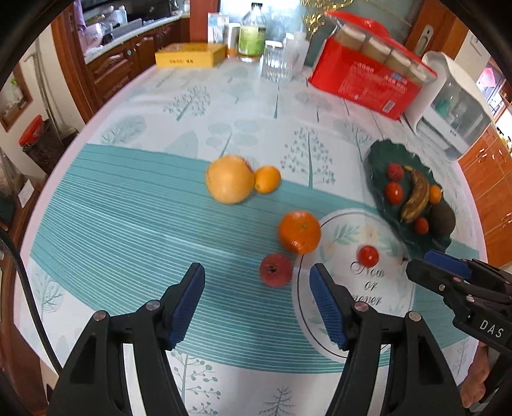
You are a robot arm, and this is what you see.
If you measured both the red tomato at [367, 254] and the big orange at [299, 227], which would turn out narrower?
red tomato
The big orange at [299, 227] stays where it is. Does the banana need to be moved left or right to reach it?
left
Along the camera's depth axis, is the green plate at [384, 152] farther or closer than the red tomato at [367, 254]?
farther
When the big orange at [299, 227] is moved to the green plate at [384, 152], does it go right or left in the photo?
right
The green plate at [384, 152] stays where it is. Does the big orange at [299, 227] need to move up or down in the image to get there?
up
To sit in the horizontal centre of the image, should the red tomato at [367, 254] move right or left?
left
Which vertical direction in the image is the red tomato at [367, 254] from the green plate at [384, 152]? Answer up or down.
down
